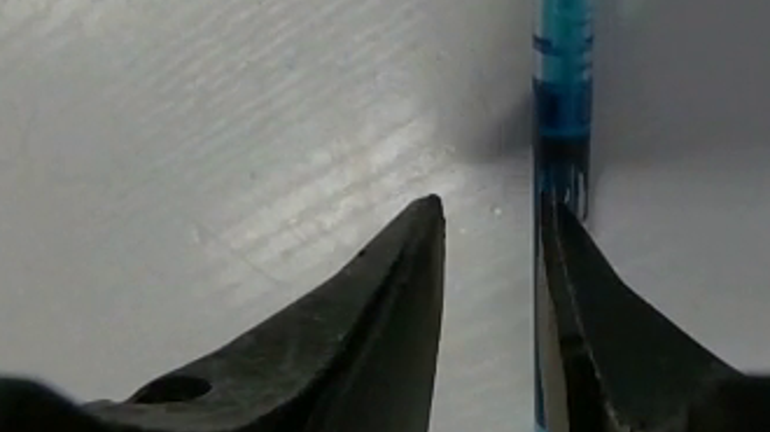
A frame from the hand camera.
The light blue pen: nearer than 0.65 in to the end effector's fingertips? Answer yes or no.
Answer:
No.
